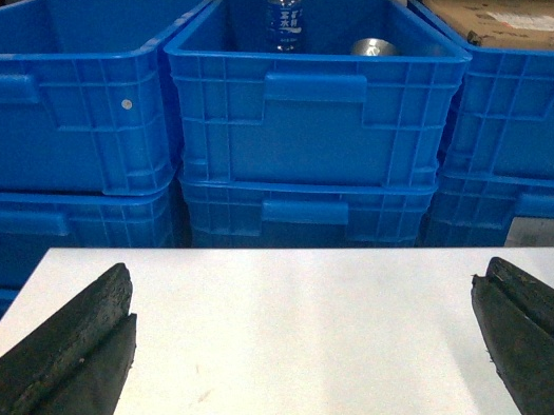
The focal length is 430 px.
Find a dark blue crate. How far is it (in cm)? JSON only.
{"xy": [323, 115], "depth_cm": 45.8}
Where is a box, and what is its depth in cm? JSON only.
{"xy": [492, 20], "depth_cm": 61.7}
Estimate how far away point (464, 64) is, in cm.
42.8
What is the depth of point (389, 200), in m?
0.51
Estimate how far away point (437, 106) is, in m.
0.45
